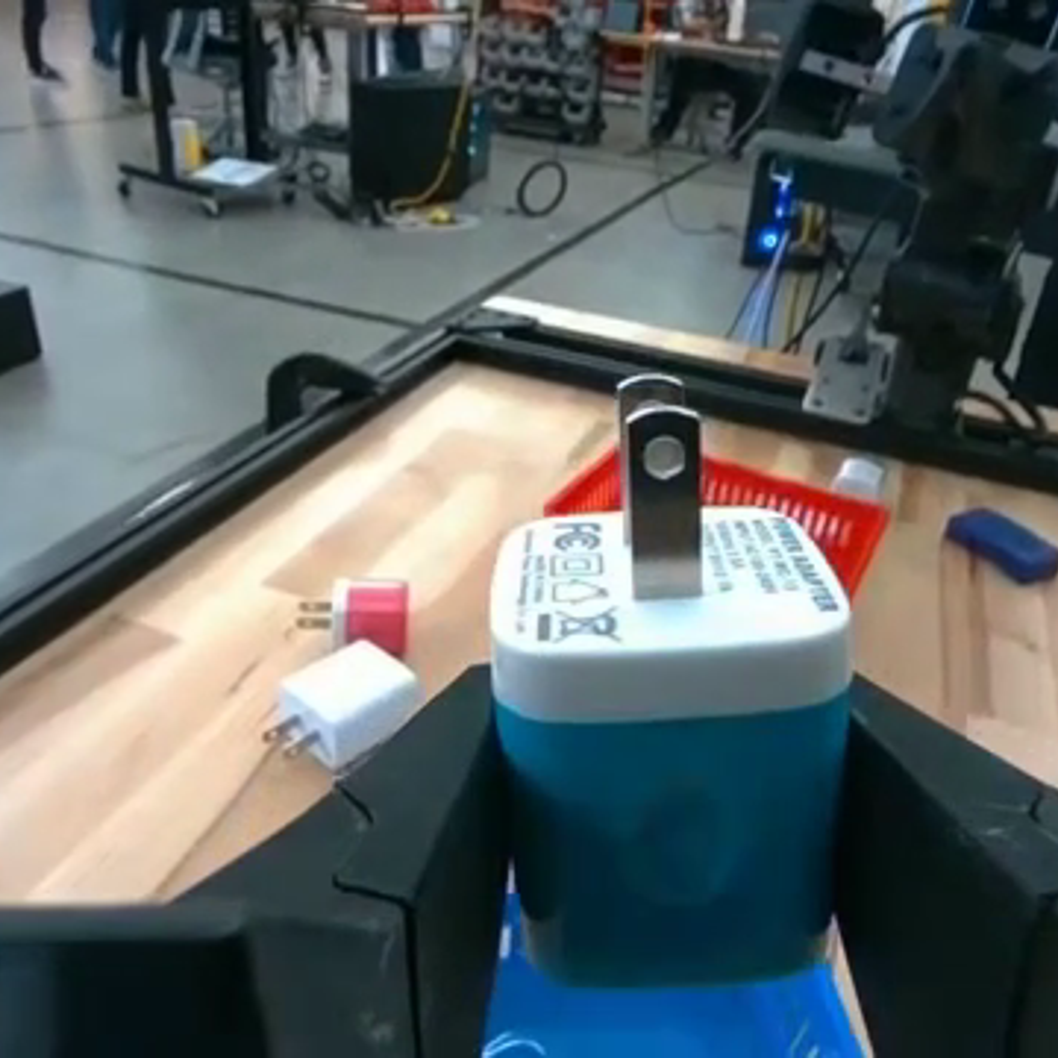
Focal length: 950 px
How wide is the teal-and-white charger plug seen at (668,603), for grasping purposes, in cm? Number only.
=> 3.2
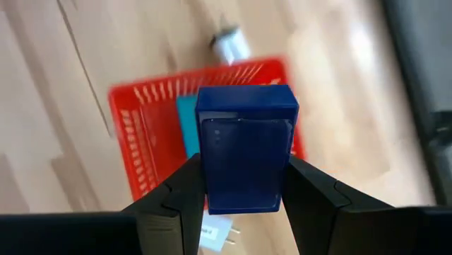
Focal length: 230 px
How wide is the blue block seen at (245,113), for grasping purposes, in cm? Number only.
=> 3.3
